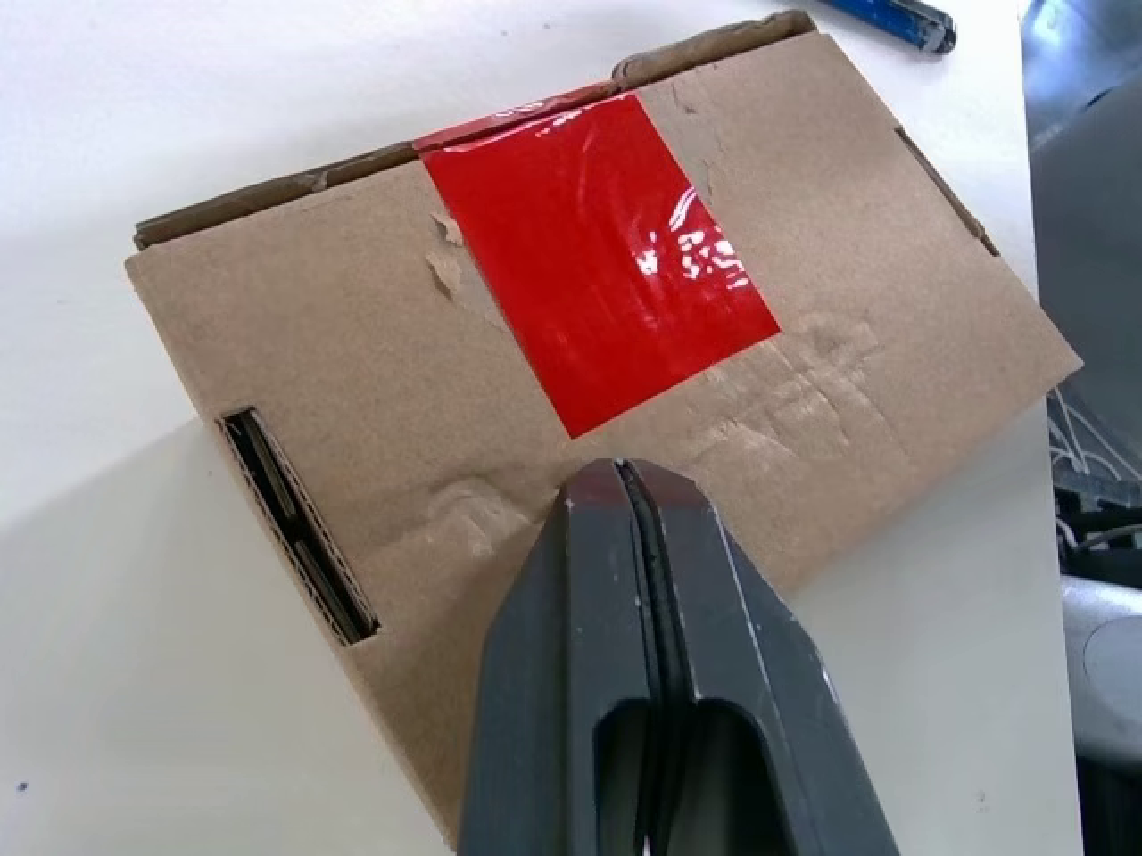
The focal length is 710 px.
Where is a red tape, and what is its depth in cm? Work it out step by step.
Position in the image: (625, 293)
Edges: (535, 121), (674, 385)
Span in the image = sqrt((674 - 535)^2 + (385 - 121)^2) = 298 px
True span: about 4.8 cm
Depth = focal length * true span / span in the image = 710 * 4.8 / 298 = 11.4 cm
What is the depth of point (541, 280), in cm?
10.7
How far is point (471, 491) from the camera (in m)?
0.09
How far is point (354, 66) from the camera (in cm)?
18.0
